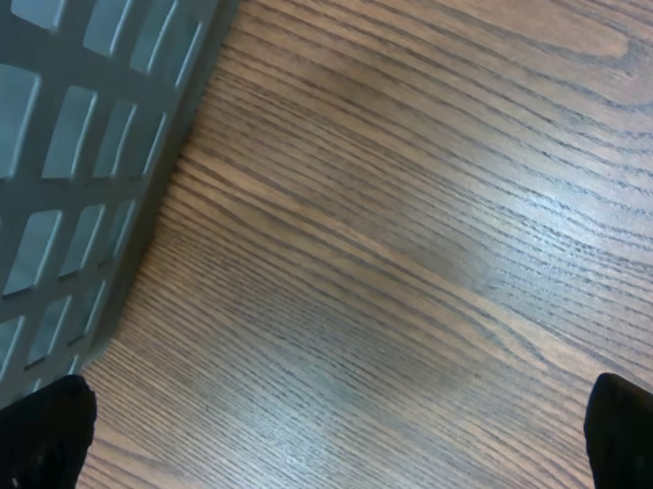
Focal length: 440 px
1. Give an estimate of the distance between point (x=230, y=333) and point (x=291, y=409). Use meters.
around 0.050 metres
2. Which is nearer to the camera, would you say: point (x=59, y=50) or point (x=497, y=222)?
point (x=59, y=50)
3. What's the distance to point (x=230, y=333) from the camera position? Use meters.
around 0.226 metres
